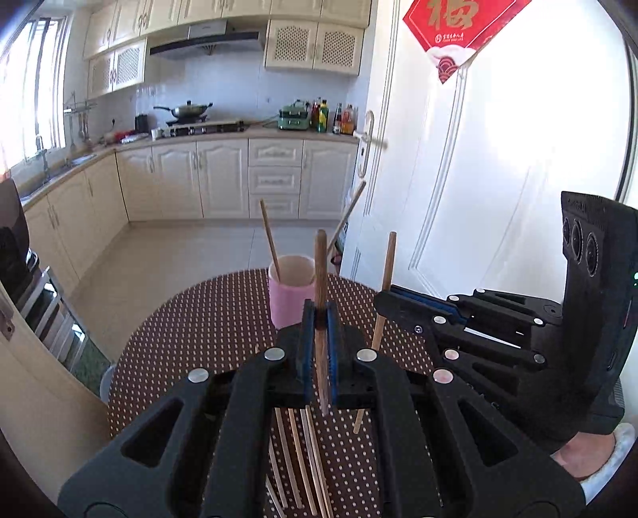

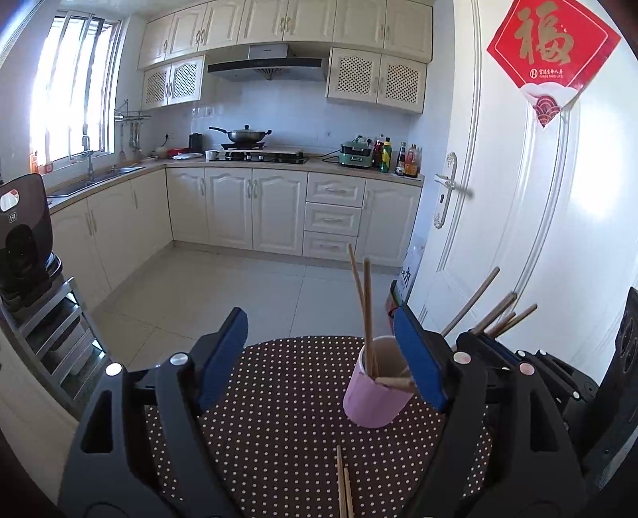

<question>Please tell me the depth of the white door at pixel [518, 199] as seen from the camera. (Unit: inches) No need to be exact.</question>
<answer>15</answer>
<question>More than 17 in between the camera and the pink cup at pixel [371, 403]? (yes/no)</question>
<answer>No</answer>
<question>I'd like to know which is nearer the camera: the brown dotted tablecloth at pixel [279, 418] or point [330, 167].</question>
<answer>brown dotted tablecloth at pixel [279, 418]</answer>
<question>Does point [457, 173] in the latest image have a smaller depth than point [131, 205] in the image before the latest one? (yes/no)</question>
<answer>Yes</answer>
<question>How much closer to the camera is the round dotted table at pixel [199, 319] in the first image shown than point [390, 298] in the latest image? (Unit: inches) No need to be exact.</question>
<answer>40</answer>
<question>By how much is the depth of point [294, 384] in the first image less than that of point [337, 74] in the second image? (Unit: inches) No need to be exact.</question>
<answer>56</answer>
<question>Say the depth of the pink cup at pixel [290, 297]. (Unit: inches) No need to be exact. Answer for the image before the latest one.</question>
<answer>13</answer>
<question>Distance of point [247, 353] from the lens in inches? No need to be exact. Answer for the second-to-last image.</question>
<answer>14</answer>
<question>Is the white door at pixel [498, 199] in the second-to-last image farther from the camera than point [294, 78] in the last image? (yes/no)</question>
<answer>No</answer>
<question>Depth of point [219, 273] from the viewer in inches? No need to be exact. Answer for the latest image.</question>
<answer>65</answer>
